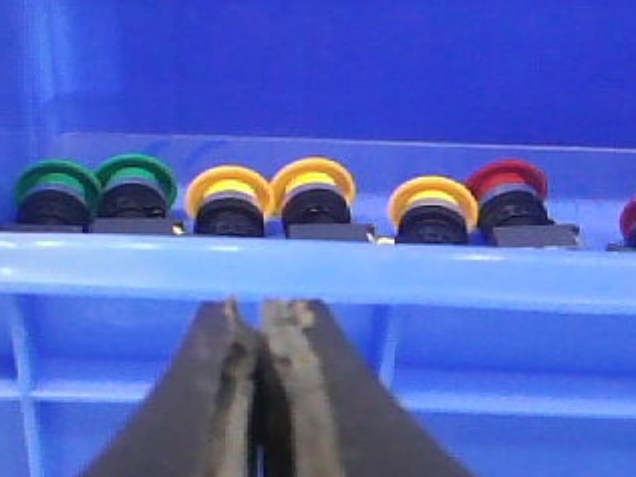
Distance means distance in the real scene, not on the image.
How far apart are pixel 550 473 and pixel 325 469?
0.130 meters

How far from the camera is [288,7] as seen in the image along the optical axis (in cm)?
45.8

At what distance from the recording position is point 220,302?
121 mm

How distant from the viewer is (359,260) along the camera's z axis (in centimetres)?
17.0

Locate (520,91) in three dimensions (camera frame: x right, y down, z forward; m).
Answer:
(0.100, -0.073, 0.493)

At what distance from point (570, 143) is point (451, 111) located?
65 millimetres

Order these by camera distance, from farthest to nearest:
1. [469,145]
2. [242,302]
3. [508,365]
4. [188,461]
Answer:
1. [469,145]
2. [508,365]
3. [242,302]
4. [188,461]

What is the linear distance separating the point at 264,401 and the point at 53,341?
7.6 centimetres

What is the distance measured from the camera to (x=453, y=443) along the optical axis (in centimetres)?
19.4

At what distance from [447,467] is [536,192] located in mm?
364

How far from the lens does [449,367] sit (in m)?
0.184

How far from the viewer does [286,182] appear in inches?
16.88

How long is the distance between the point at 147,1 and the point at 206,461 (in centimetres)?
39.7

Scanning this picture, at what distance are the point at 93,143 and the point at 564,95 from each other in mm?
237

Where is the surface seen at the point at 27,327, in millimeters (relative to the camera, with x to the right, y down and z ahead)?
(-50, 15, 171)

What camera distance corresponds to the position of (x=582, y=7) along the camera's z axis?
1.529 feet

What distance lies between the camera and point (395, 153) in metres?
0.502

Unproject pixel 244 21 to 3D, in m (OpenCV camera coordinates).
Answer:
(-0.035, -0.103, 0.461)

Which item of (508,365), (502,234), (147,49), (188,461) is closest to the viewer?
(188,461)

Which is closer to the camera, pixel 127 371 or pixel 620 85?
pixel 127 371

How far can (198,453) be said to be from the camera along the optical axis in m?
0.085

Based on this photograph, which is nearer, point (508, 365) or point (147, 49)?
point (508, 365)

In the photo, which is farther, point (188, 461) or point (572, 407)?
point (572, 407)
